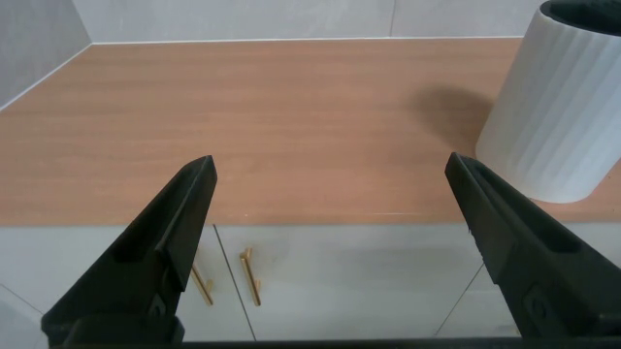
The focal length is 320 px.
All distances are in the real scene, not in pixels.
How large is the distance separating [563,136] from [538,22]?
0.393ft

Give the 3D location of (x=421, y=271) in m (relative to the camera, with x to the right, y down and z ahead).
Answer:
(0.180, 0.149, 0.500)

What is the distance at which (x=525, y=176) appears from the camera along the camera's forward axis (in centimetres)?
37.8

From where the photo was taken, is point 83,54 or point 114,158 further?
point 83,54

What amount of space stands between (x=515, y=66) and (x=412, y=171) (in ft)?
0.558

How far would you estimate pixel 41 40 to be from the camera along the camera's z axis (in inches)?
27.26

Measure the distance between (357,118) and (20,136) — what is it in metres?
0.566

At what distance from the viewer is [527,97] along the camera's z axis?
34.3 cm

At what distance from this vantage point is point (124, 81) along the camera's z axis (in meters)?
0.665

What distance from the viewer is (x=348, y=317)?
64.4 cm

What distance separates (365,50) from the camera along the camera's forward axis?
76.1 centimetres

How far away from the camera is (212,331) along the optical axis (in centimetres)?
68.5

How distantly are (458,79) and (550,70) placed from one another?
34.9cm

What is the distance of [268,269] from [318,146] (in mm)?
202

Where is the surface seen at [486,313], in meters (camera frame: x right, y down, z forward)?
(0.370, 0.281, 0.648)

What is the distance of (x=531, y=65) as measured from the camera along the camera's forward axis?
33.2cm

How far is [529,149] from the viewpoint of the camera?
1.181 feet

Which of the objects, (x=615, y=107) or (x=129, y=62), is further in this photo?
(x=129, y=62)

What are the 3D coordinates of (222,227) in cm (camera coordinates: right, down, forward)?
(-10.4, 6.0, 38.7)

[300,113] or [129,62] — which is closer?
[300,113]

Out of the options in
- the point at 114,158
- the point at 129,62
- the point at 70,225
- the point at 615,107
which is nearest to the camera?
the point at 615,107

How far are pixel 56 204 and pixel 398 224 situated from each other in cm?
44.1

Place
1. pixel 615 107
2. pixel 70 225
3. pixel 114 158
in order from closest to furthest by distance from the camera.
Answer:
pixel 615 107, pixel 70 225, pixel 114 158
